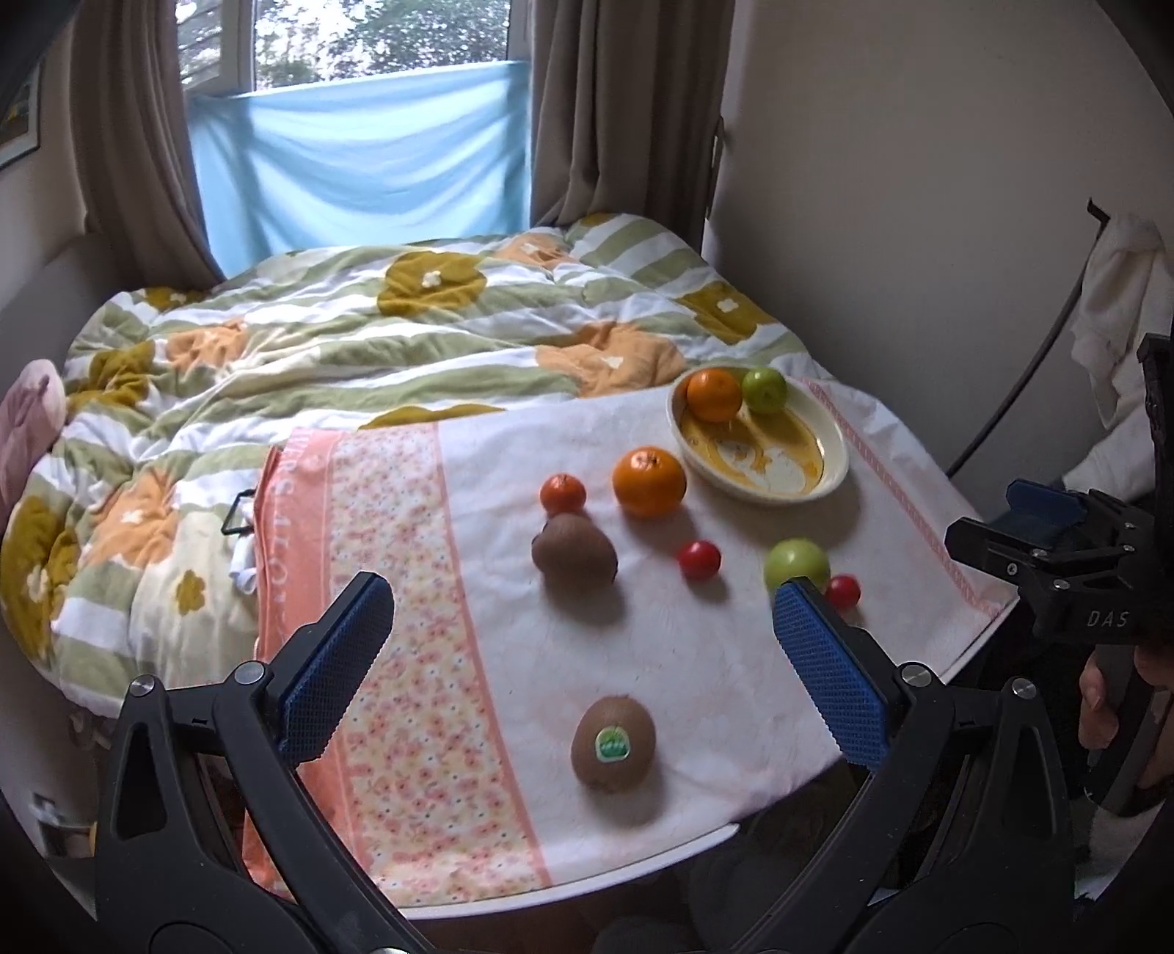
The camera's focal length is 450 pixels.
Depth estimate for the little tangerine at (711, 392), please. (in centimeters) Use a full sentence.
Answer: The distance between the lens and the little tangerine at (711, 392) is 43.3 cm.
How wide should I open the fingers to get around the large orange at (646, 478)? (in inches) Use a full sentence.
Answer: To fit around the large orange at (646, 478), the fingers should spread 2.3 in.
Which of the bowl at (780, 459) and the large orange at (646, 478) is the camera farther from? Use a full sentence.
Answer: Of the bowl at (780, 459) and the large orange at (646, 478), the one sitting further away is the bowl.
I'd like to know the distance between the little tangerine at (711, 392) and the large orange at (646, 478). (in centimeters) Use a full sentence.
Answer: The distance separating the little tangerine at (711, 392) and the large orange at (646, 478) is roughly 13.9 cm.
